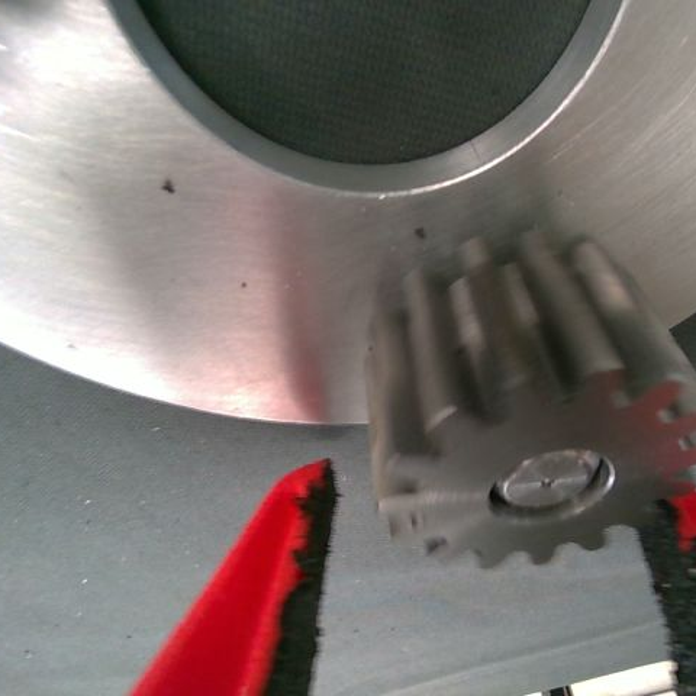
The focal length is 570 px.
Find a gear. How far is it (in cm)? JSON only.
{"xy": [541, 409], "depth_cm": 6.5}
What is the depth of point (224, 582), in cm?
6.7
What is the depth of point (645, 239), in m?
0.075
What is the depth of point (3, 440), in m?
0.095
